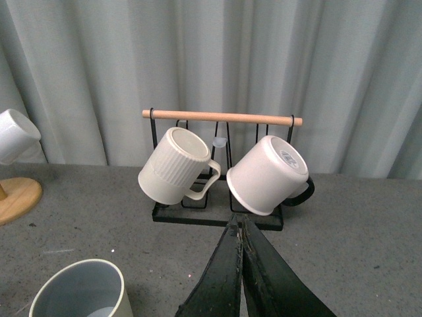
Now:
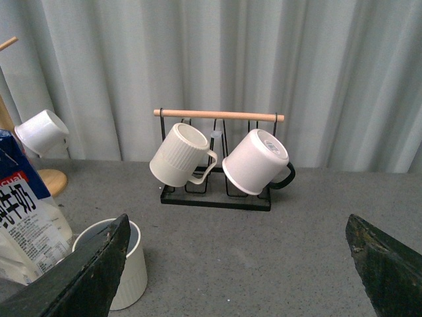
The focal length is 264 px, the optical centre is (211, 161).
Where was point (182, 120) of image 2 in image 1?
[177, 122]
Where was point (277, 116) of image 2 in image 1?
[294, 120]
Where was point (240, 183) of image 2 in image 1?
[248, 203]
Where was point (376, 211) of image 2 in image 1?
[405, 229]
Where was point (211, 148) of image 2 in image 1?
[212, 157]
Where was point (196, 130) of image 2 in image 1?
[195, 135]
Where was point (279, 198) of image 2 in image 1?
[292, 213]
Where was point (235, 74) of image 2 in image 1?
[240, 66]
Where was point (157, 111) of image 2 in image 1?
[147, 112]
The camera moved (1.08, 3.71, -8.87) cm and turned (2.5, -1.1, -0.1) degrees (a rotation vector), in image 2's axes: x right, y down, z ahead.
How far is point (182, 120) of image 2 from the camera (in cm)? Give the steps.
Match in image 1: (177, 122)
Lens distortion: small
Without the rotation = (177, 122) rotated by (-2.5, 1.1, 0.1) degrees = (182, 134)
Shift in y = 134 - 120 = 14 px
Pixels from centre = 134 - 161 = -27 px
Depth = (focal length · move down - pixels from centre · move ahead) / shift = (264 · 3.71 - (-27) · (-8.87)) / 14 = (979.44 - 239.49) / 14 = 739.95 / 14 = 52.9 cm
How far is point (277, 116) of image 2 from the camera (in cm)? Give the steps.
Match in image 1: (294, 120)
Lens distortion: small
Without the rotation = (294, 120) rotated by (-2.5, 1.1, 0.1) degrees = (299, 132)
Shift in x = 299 - 277 = 22 px
Pixels from centre = 299 - 211 = 88 px
Depth = (focal length · move right - pixels from centre · move ahead) / shift = (264 · 1.08 - 88 · (-8.87)) / 22 = (285.12 - (-780.56)) / 22 = 1065.68 / 22 = 48.4 cm
